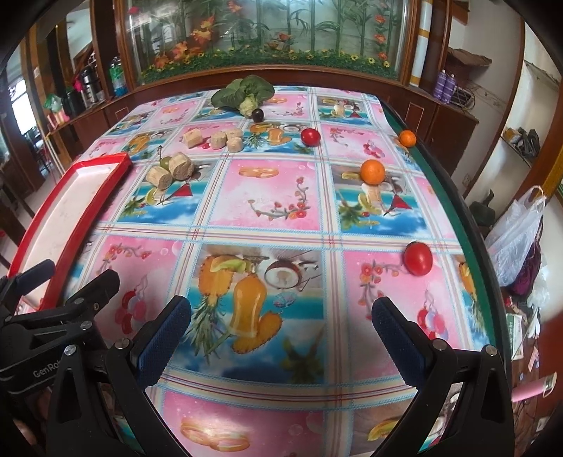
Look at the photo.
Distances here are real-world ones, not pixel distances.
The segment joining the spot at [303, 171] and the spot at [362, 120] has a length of 265 mm.
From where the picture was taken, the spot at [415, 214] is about 240 mm away.
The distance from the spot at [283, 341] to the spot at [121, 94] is 1692 mm.
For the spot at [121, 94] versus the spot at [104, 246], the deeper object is the spot at [121, 94].
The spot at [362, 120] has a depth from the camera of 415 mm.
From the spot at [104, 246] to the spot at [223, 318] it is 187 mm.
